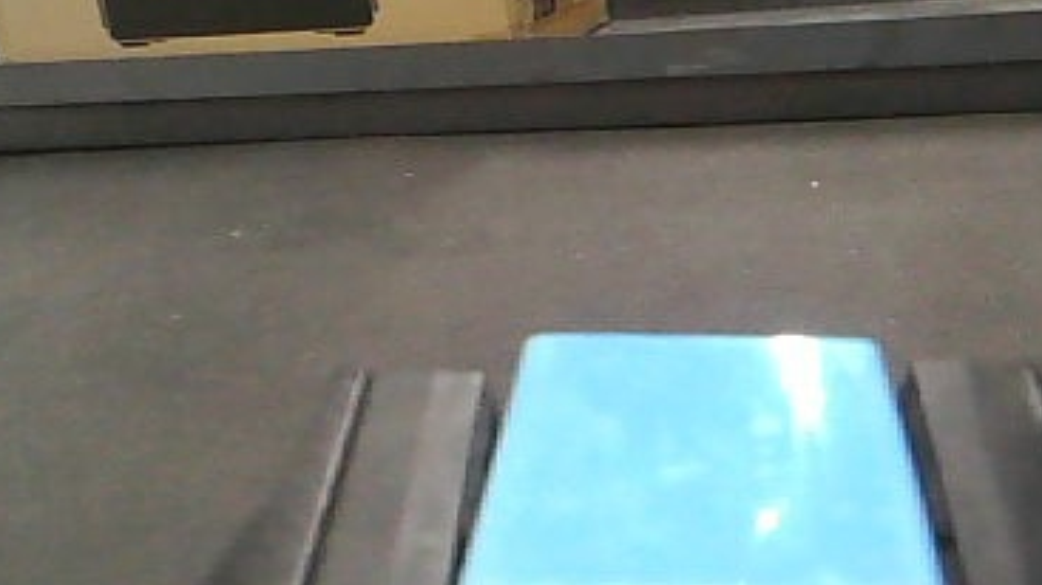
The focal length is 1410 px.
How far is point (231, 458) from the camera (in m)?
0.698
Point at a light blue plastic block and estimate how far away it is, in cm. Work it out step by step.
Location: (697, 532)
Endpoints: (461, 573), (949, 573)
Span in pixels = 949 − 461 = 488 px
True span ≈ 2.9 cm
Depth = focal length × true span ÷ span in pixels = 1410 × 2.9 ÷ 488 = 8.4 cm
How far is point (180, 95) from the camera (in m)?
1.110
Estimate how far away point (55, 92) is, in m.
1.132
